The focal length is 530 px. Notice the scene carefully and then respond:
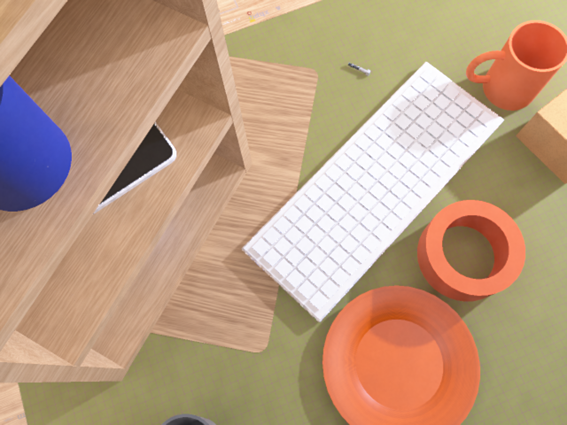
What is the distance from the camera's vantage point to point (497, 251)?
64.3 cm

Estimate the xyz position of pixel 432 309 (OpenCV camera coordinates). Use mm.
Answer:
(176, 114, 625)

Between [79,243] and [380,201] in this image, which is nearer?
[79,243]

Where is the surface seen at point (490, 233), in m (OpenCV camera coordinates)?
(0.251, 0.025, 0.644)

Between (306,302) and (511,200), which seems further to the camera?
(511,200)

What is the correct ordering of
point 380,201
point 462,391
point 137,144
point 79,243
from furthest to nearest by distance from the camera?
1. point 380,201
2. point 462,391
3. point 79,243
4. point 137,144

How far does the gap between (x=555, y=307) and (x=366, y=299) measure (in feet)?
0.742

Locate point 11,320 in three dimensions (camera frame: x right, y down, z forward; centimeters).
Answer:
(-17.7, 7.0, 34.5)

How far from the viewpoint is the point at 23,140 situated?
31.2 cm

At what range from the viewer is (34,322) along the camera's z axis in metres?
0.485

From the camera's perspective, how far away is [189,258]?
25.49 inches

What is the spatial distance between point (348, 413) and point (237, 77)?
0.459 m

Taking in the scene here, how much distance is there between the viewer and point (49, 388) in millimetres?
622

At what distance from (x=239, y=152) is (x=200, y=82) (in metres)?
0.140

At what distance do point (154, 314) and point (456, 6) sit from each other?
595 mm

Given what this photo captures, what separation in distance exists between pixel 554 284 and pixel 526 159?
6.45 inches

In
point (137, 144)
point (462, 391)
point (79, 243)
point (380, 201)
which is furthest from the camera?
point (380, 201)

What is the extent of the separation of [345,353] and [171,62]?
38.5cm

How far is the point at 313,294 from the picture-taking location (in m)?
0.632

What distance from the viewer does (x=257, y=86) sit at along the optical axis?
73.3 cm

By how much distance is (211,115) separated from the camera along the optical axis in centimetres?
54.3

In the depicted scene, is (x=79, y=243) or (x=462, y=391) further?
(x=462, y=391)

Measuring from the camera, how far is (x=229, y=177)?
2.223 feet
